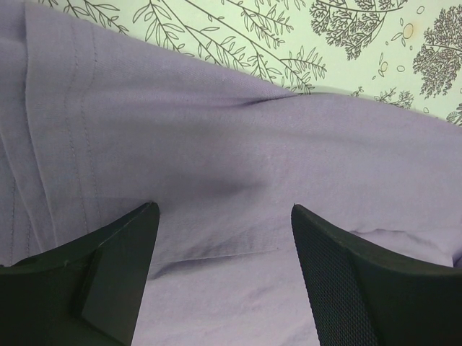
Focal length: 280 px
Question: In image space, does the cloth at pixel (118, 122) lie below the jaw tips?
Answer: No.

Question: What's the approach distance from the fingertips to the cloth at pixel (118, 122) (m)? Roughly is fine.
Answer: 0.02 m.

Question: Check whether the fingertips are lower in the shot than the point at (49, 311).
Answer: No.

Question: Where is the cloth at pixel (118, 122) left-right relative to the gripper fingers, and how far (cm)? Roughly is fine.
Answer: 5 cm left.

